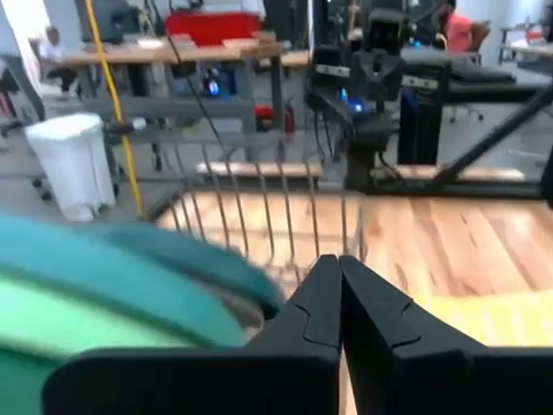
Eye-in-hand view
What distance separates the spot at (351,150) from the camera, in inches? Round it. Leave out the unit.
28

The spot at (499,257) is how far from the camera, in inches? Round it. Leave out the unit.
21

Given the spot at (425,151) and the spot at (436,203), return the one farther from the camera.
spot at (425,151)

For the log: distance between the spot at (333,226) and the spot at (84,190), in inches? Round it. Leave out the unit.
96

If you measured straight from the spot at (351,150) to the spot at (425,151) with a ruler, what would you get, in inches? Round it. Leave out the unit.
24

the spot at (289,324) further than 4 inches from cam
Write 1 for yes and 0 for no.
0

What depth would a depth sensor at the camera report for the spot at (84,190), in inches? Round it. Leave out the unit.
104

